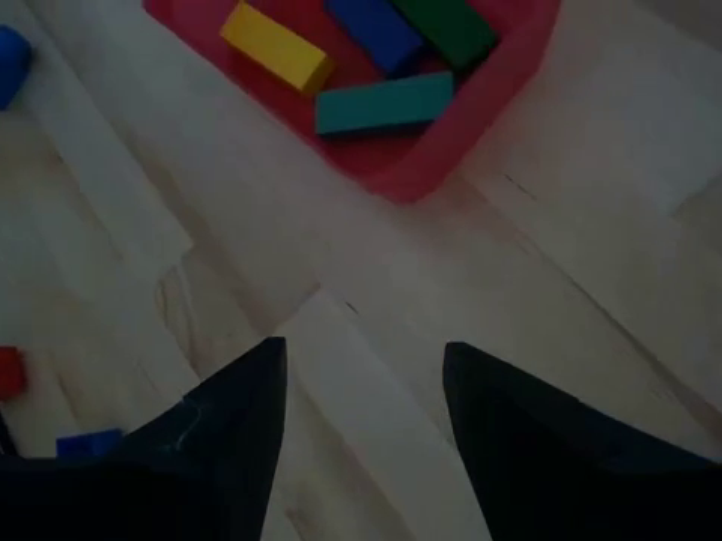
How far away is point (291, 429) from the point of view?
26.0cm

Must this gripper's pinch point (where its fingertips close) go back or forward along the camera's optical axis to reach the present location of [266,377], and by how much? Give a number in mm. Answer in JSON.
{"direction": "back", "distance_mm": 27}

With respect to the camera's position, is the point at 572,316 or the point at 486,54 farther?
the point at 486,54

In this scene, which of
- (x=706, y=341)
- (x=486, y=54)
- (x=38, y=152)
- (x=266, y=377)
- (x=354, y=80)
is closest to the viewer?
(x=266, y=377)

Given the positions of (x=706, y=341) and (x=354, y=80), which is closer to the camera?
(x=706, y=341)

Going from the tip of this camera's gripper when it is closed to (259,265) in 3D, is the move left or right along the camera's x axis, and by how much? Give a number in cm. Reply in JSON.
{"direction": "left", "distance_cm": 6.2}

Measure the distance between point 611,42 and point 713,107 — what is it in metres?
0.05

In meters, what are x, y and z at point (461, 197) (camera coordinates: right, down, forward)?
(0.050, -0.037, 0.251)

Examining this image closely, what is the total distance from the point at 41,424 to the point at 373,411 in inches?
9.32

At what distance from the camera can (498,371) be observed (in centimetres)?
8.8

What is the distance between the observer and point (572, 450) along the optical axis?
0.06m

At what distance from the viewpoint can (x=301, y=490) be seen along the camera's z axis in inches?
9.96

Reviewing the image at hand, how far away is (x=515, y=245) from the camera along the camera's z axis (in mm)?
239

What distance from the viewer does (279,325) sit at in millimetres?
271

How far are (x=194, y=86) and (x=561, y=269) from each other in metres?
0.25

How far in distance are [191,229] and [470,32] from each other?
0.19 m

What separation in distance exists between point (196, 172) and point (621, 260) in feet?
0.79

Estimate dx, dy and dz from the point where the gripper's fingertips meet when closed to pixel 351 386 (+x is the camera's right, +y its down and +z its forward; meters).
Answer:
(-0.008, 0.041, 0.144)

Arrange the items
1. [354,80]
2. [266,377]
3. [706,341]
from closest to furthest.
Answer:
[266,377], [706,341], [354,80]

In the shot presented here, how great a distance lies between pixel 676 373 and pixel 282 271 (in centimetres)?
19.2

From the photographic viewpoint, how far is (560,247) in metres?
0.23

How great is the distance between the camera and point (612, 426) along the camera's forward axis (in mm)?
70

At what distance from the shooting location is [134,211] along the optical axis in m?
0.32

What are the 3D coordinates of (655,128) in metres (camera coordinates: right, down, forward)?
(0.131, -0.064, 0.228)

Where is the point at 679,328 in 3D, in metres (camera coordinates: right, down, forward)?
(0.133, 0.024, 0.214)

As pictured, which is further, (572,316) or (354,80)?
(354,80)

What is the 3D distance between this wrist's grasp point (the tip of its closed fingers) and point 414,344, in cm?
14.0
